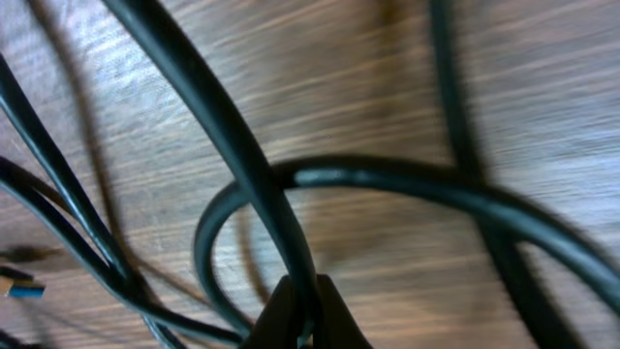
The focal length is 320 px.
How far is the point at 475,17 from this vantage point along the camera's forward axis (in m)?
0.067

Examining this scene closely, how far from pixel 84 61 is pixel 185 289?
8.9 cm

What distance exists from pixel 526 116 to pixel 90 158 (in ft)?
0.419

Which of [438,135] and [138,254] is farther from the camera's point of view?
[138,254]

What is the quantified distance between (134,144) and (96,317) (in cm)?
10.4

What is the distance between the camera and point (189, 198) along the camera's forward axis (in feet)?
0.342

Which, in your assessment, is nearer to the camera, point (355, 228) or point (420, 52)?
point (420, 52)

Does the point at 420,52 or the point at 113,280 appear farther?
the point at 113,280

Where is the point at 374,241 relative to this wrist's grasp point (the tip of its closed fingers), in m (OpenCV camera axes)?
(0.021, -0.013, 0.004)

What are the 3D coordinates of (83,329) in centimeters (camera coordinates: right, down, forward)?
(-11.2, 7.8, 15.6)

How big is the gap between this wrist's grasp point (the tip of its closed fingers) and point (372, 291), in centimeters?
2.9

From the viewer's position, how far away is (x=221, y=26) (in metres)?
0.077

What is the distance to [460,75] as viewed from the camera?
72 mm

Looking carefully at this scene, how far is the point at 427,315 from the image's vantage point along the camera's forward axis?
111 mm

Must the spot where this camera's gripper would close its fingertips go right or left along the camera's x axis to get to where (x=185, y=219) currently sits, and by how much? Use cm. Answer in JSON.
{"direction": "left", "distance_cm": 4.2}

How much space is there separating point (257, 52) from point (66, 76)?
0.059 m

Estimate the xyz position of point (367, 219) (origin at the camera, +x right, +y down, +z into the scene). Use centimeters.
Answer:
(1.8, 1.4, 9.5)

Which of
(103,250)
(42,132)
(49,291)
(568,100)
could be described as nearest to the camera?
(568,100)

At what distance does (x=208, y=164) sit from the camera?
0.096m

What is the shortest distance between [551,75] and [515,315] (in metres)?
0.079

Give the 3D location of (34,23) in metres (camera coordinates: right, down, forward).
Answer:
(-0.074, -0.041, 0.084)

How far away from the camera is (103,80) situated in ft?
0.292

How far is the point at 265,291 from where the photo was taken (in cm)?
11.8

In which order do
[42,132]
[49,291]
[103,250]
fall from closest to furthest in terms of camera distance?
[42,132]
[103,250]
[49,291]

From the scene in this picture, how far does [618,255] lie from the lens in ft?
0.285

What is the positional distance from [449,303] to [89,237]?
13.5 cm

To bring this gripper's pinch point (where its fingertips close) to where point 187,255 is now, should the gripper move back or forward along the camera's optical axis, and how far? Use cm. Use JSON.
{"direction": "forward", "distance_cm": 2.3}
